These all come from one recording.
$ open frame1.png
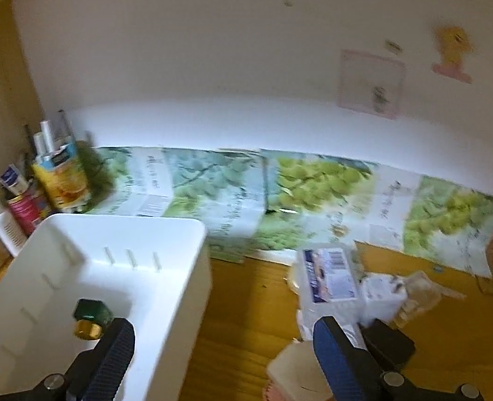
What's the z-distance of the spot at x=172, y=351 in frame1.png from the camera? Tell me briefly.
That's 21.9 centimetres.
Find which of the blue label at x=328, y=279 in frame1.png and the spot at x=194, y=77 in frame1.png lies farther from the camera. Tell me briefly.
The spot at x=194, y=77 in frame1.png is deeper.
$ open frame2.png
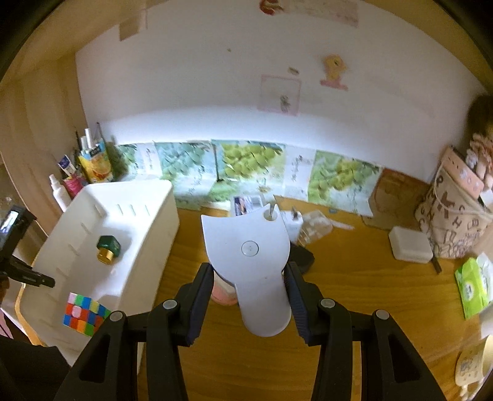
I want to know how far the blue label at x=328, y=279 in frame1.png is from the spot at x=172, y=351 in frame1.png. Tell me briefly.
Around 17.3 centimetres.
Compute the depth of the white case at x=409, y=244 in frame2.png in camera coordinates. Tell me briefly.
Around 29.5 centimetres.
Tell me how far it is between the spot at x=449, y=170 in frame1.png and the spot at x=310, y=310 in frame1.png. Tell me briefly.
It comes to 27.4 centimetres.
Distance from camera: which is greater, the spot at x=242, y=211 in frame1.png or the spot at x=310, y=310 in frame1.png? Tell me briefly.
The spot at x=242, y=211 in frame1.png is further.
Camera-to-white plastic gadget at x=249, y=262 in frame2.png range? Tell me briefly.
I'd say 12.0 centimetres.
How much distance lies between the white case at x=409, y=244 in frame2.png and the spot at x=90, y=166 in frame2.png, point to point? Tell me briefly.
83.0 centimetres or so.
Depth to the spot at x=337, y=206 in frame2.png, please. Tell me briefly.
41.4 centimetres, roughly.
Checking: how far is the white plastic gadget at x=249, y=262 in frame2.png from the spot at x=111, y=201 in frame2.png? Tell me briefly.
38.8 centimetres
